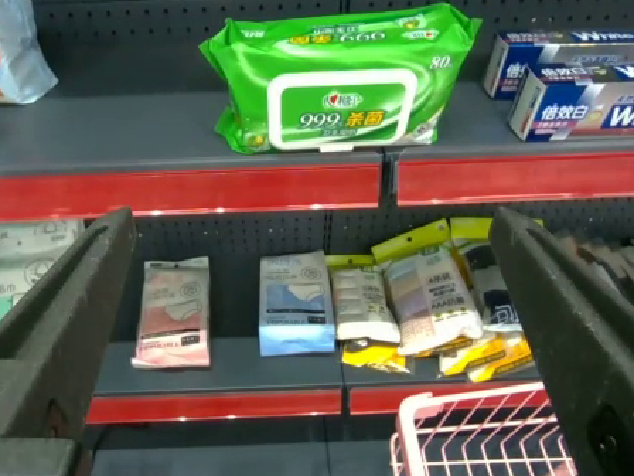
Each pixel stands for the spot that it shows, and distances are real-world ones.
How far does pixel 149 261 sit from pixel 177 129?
450 millimetres

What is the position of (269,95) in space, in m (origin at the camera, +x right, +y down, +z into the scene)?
(-0.036, -0.105, 0.343)

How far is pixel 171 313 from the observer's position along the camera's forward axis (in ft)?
2.364

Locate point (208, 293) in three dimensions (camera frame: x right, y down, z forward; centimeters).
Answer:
(-17.8, 9.2, 75.0)

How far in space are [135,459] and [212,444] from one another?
0.544ft

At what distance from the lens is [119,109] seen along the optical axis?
0.455 m

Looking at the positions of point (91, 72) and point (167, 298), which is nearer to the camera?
point (91, 72)

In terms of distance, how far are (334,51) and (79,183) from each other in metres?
0.233

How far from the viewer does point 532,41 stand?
17.93 inches

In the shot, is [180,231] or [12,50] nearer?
[12,50]

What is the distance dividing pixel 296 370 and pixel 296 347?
3.3 centimetres

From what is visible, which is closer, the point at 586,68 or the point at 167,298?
the point at 586,68

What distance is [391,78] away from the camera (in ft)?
1.128

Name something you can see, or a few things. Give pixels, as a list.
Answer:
- wire basket (488, 439)

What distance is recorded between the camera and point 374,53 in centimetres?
33.6

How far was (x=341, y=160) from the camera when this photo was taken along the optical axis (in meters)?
0.392

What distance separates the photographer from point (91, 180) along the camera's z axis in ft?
1.240

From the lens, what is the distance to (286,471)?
956 mm
